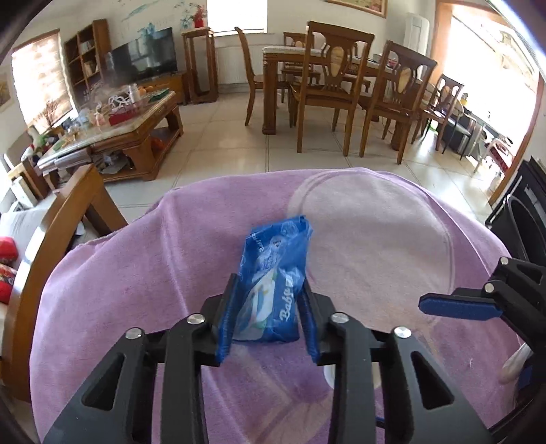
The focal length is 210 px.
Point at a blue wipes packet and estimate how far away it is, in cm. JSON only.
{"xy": [272, 270], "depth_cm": 10.1}
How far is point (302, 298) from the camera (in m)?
0.094
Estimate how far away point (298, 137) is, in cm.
142.7
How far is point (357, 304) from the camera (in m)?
0.122
